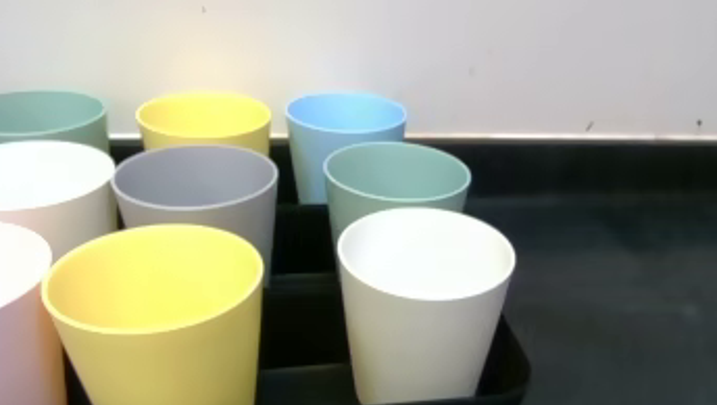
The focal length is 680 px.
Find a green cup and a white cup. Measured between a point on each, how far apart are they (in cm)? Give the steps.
Green cup: at (382, 174), depth ≈ 39.0 cm
White cup: at (424, 257), depth ≈ 32.3 cm
Difference in the image plane ≈ 5.8 cm
Depth difference = 39.0 - 32.3 = 6.7 cm
Straight-line distance = √(difference in the image plane² + depth difference²) = √(5.8² + 6.7²) = 8.9 cm
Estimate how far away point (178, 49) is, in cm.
43.7
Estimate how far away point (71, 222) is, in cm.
29.8
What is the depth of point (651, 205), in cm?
60.0
